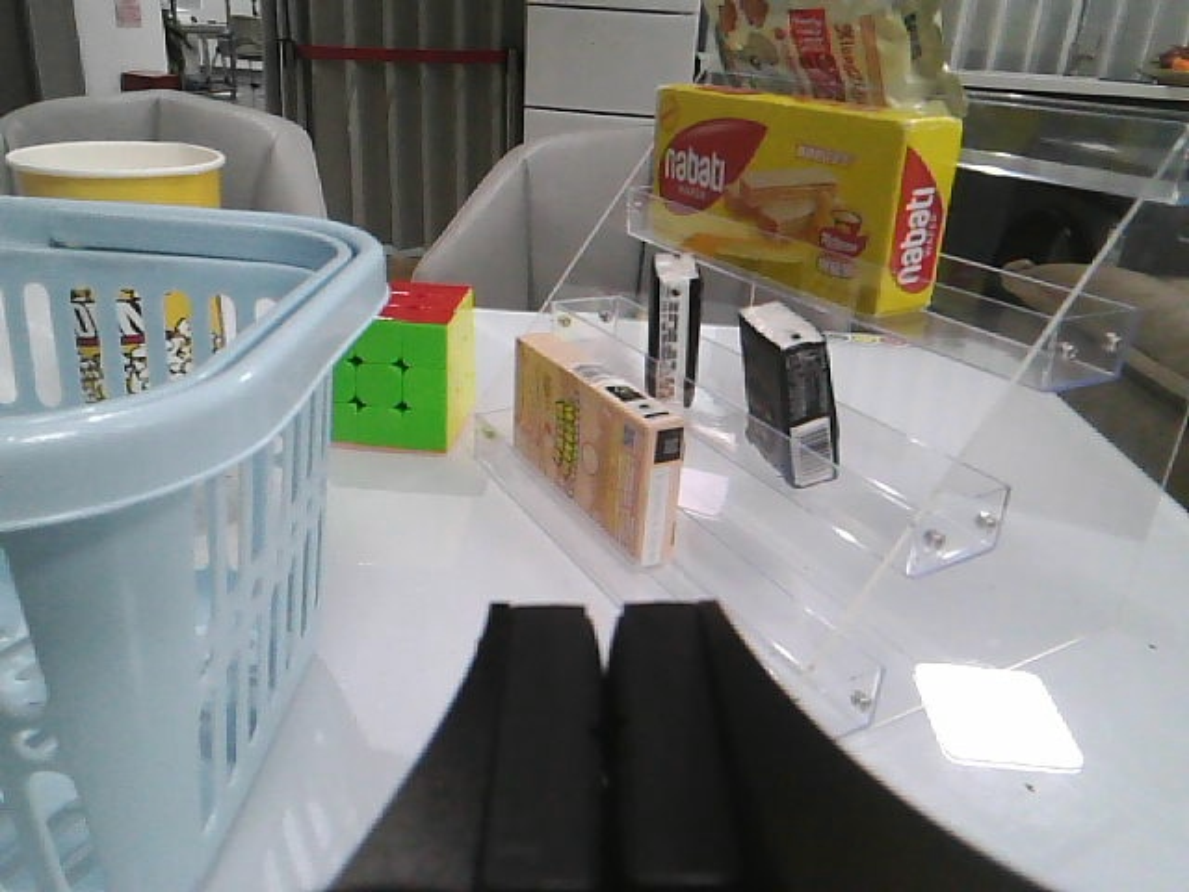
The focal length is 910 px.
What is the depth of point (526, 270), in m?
1.07
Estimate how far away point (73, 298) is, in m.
0.38
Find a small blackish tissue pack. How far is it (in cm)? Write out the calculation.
Position in the image: (788, 394)
Edge pixels: (783, 306), (796, 488)
Size in pixels = √((796 − 783)² + (488 − 306)²) = 182 px
Physical size ≈ 8.3 cm
Depth = focal length × physical size ÷ size in pixels = 910 × 8.3 ÷ 182 = 41.5 cm
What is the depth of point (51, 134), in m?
1.03
